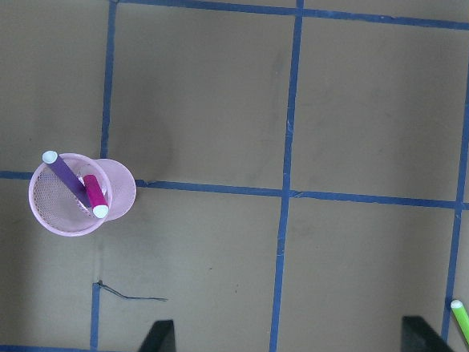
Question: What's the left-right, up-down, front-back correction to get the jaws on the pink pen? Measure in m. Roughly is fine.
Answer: Left by 0.17 m; up by 0.02 m; forward by 0.23 m

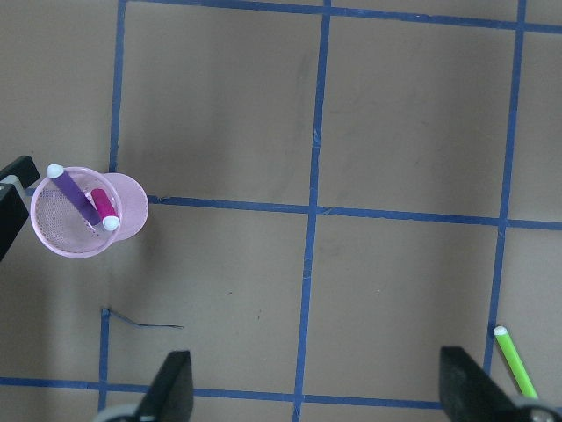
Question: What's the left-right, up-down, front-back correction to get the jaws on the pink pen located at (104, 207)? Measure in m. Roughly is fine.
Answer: Left by 0.19 m; up by 0.03 m; forward by 0.25 m

